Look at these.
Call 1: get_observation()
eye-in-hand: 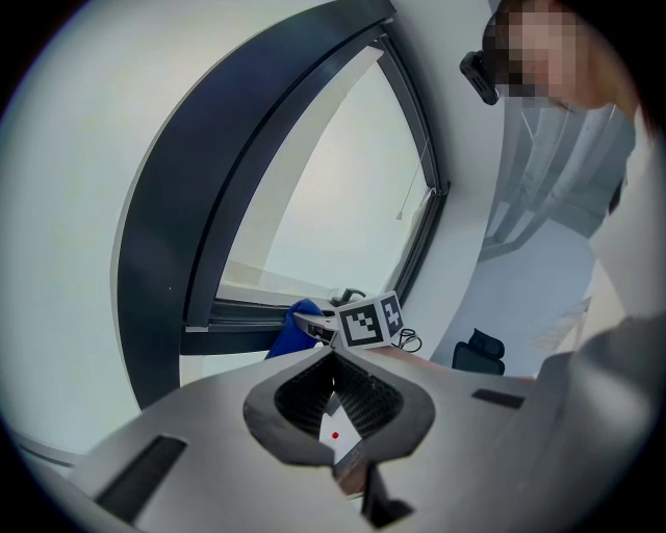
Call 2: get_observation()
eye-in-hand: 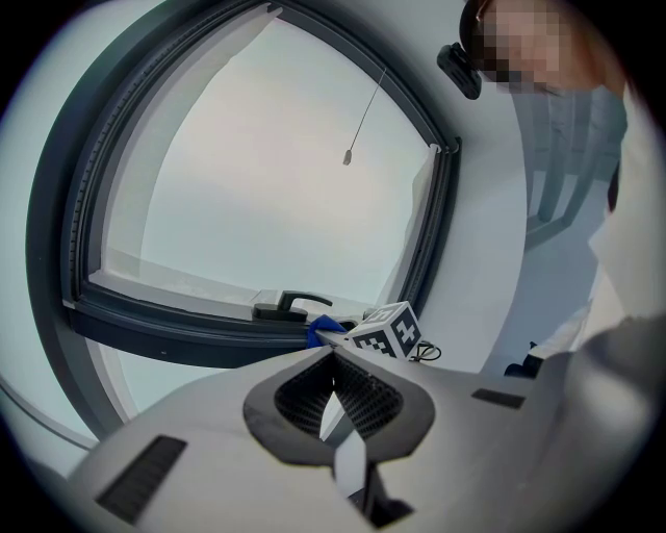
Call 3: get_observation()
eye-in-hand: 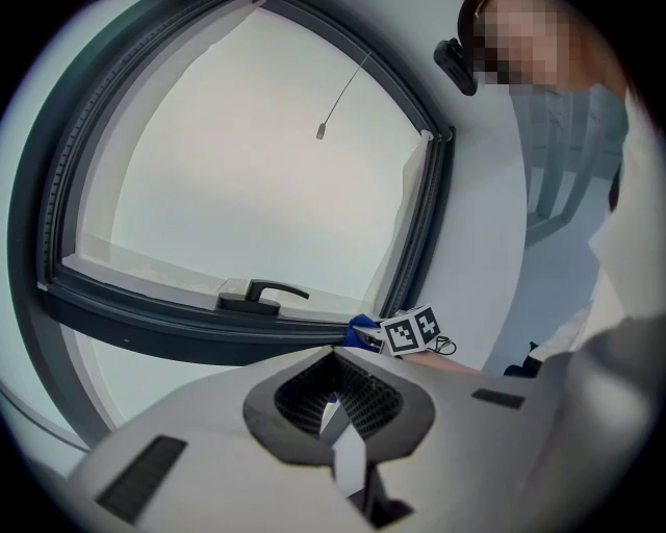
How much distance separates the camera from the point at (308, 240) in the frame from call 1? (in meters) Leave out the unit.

0.36

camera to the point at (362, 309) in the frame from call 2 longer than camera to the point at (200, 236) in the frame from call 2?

yep

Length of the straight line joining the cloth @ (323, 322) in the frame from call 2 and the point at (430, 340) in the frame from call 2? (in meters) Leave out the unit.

0.39

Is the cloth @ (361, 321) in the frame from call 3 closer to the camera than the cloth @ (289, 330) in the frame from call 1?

nope

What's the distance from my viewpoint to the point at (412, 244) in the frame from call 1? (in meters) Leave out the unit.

0.77

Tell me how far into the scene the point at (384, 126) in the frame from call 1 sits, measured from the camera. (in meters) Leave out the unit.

0.37

